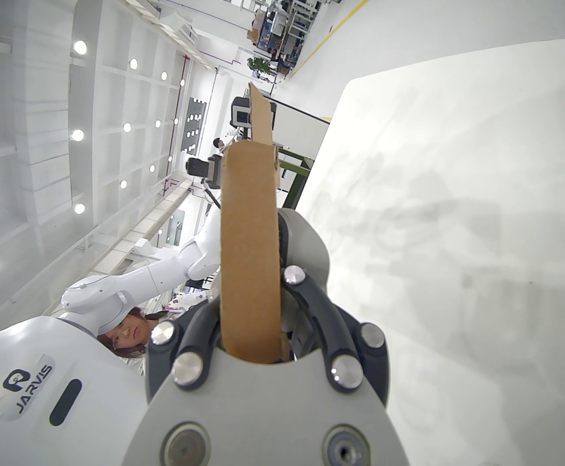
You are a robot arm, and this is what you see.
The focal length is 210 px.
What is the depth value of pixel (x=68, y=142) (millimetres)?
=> 3590 mm
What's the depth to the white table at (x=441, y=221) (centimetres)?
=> 22.2 cm
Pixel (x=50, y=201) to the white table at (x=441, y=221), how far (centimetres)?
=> 557.0 cm
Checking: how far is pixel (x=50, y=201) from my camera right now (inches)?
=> 143.3 in
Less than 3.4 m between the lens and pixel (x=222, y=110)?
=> no
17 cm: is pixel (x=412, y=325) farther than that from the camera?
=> yes
